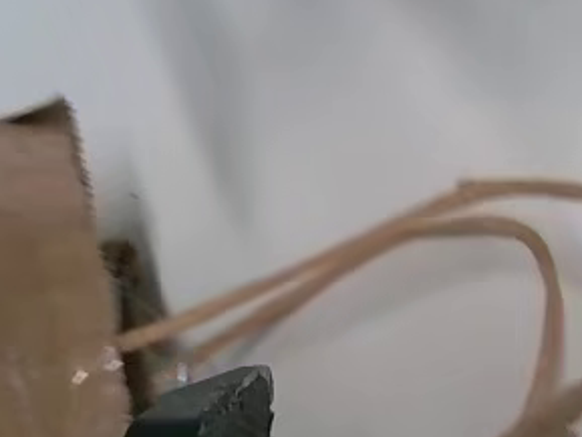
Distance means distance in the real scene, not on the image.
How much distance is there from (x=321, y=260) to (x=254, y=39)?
8.8 cm

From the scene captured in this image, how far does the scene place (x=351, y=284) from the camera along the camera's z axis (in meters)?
0.17

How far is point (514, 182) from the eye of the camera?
0.544 feet

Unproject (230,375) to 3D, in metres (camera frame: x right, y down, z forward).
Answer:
(-0.008, 0.020, 0.101)

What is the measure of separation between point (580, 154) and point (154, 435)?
11.7cm

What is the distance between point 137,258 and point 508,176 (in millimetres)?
101

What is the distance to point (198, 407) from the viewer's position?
0.09 meters

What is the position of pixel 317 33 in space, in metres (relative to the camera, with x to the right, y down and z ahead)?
(0.008, -0.051, 0.229)

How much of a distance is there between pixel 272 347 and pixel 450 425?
0.157ft

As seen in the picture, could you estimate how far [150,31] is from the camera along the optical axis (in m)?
0.27

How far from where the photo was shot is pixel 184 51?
0.26 meters

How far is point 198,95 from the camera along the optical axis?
0.793ft

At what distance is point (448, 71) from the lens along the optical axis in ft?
0.64

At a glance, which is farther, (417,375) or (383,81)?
(383,81)

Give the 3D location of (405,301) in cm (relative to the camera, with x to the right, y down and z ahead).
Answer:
(2.4, 1.7, 16.2)

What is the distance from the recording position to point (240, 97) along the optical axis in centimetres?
23.1

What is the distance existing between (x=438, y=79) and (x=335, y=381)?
80 millimetres

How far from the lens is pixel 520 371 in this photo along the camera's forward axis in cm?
14.0
